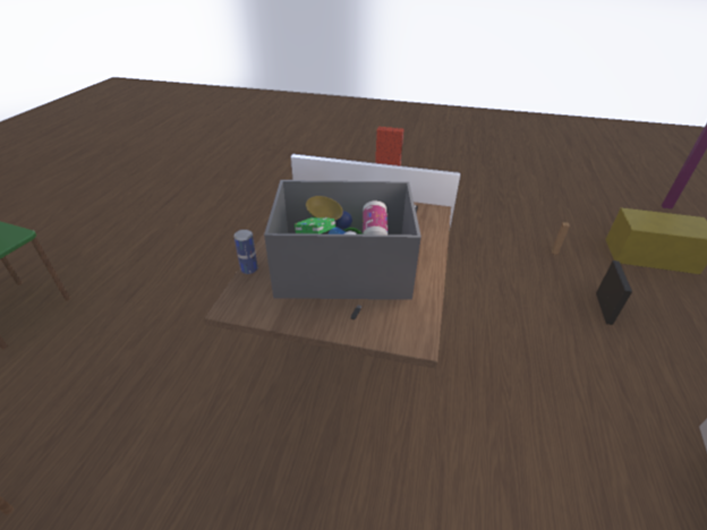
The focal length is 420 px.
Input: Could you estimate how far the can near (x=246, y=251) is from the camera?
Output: about 1.22 meters
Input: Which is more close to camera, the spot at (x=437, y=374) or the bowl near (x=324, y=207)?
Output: the bowl near (x=324, y=207)
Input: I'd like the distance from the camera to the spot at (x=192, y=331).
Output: about 2.22 meters
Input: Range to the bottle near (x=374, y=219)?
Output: about 1.17 meters
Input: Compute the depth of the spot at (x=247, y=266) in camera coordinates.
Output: about 1.25 meters
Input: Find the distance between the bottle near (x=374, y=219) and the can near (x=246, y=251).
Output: about 0.39 meters
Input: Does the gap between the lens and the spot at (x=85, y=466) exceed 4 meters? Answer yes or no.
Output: no
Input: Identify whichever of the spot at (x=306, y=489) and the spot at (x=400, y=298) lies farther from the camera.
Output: the spot at (x=306, y=489)
